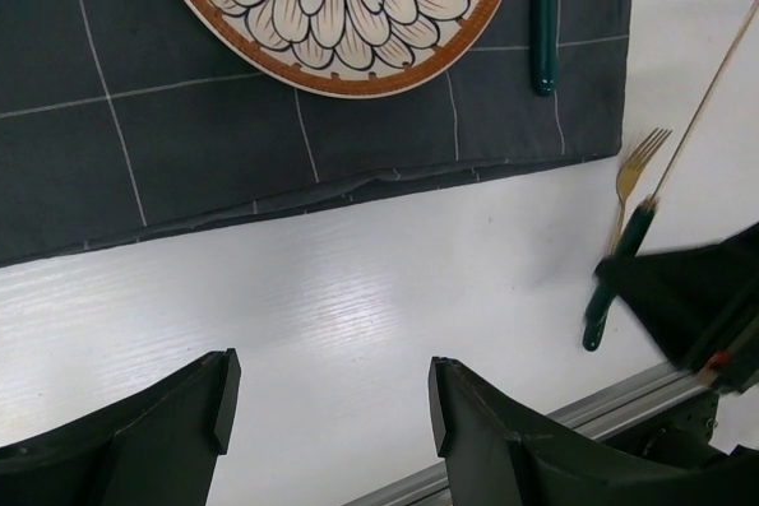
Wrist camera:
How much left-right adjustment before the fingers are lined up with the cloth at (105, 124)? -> Left by 4.5 in.
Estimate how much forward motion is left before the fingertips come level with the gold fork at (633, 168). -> Approx. 10.6 in.
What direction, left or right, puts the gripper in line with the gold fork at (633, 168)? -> Right.
